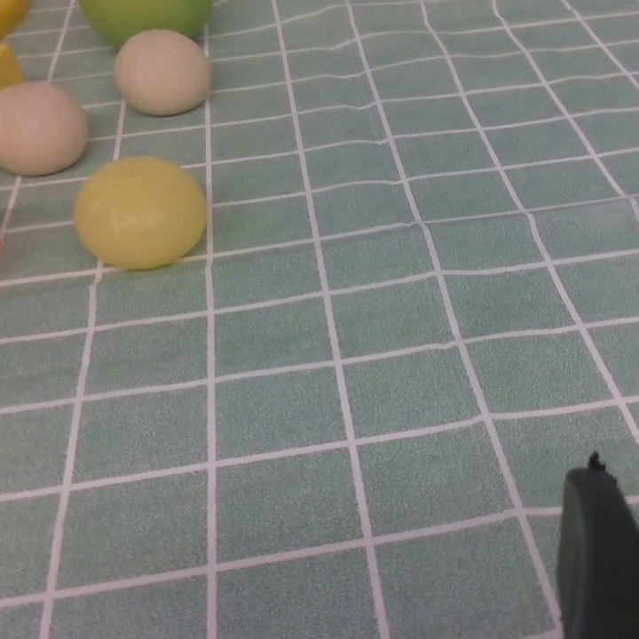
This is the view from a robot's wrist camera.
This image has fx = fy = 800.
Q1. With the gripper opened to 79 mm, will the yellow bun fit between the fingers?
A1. Yes

